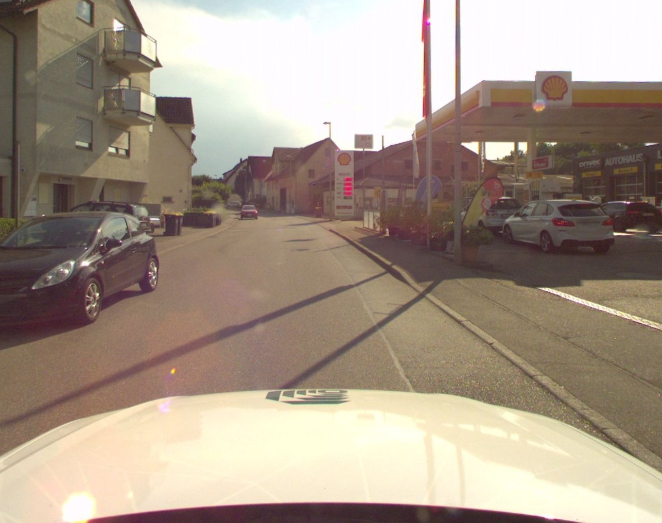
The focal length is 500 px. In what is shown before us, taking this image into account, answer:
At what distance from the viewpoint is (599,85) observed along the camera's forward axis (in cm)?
1689

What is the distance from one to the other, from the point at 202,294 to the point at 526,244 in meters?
12.5

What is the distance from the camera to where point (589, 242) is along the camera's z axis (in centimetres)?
1443

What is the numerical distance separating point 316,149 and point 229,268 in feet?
202

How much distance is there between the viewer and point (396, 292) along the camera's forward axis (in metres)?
8.72

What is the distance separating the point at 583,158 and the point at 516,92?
27.0 metres

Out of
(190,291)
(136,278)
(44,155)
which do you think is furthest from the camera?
(44,155)

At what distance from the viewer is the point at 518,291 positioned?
8.27 m

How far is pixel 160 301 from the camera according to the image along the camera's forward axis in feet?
26.4

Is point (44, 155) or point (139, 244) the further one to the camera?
point (44, 155)

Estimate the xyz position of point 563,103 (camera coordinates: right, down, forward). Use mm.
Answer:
(7675, -5243, 16636)

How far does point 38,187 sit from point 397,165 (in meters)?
47.2

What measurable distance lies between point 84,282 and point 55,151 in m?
16.0

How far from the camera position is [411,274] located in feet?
33.3

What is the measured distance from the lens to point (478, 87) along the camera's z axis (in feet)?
55.5

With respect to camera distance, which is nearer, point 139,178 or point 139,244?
point 139,244

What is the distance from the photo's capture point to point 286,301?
313 inches

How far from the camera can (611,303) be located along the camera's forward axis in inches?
301

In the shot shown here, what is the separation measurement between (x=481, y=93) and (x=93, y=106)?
16.7m

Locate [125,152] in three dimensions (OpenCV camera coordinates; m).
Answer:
(-10.84, -5.63, 24.97)

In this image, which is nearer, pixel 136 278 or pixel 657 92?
pixel 136 278

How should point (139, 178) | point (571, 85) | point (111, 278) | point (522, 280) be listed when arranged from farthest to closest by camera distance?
point (139, 178) → point (571, 85) → point (522, 280) → point (111, 278)

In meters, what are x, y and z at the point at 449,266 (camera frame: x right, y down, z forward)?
(2.46, 0.07, 10.87)
